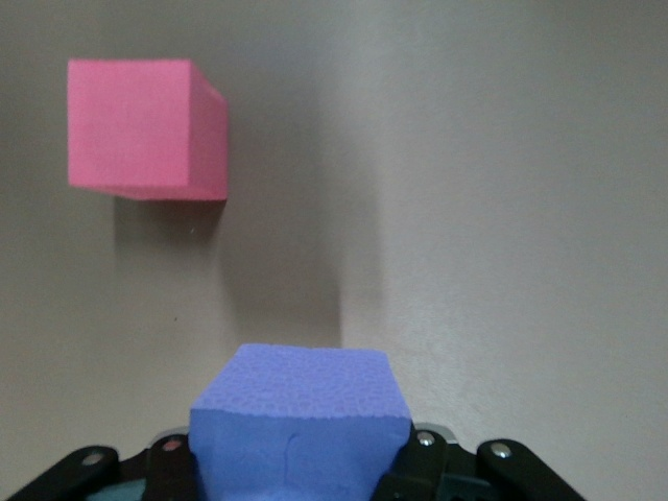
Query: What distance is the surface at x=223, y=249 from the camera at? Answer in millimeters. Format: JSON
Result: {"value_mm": 247}
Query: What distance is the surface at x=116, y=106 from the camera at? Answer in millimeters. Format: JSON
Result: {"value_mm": 186}
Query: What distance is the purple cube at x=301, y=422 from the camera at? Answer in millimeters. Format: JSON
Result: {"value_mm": 105}
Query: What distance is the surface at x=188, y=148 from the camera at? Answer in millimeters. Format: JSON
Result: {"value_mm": 187}
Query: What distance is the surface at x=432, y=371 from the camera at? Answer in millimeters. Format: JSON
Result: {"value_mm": 245}
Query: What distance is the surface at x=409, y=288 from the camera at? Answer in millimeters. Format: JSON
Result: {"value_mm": 243}
